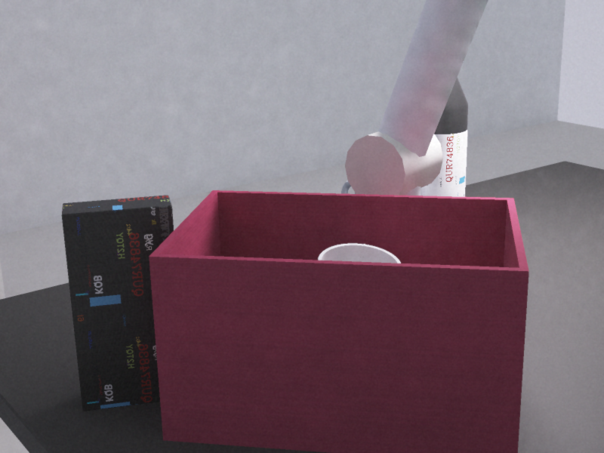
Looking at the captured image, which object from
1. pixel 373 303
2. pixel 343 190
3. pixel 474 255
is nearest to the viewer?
pixel 373 303

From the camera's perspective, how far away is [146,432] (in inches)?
30.98

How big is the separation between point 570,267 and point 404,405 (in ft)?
1.681

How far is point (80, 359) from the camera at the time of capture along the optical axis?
2.653ft

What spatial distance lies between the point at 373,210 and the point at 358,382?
0.212 m

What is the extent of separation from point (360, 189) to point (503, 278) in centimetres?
34.1

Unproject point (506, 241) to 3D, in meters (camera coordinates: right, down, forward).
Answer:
(0.193, 0.015, 0.837)

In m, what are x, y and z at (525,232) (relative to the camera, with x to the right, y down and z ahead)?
(0.325, 0.009, 1.292)

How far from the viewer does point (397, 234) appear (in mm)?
885

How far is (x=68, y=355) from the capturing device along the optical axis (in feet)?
3.080

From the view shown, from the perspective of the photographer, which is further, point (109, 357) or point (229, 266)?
point (109, 357)

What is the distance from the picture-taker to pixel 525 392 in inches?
33.14

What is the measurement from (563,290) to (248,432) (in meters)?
0.497

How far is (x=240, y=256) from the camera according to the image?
3.019 ft

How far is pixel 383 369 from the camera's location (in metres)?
0.719

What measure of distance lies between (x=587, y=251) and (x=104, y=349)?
0.700 meters

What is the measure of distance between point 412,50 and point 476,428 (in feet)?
1.337

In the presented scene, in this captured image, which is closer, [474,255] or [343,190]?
[474,255]

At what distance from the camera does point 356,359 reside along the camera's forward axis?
0.720m

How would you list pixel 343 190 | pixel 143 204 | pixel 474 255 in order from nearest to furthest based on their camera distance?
pixel 143 204 < pixel 474 255 < pixel 343 190

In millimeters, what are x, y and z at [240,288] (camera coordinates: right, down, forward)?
(-50, 50, 718)

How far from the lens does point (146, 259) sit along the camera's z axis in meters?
0.795

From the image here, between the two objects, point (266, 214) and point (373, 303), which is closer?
point (373, 303)
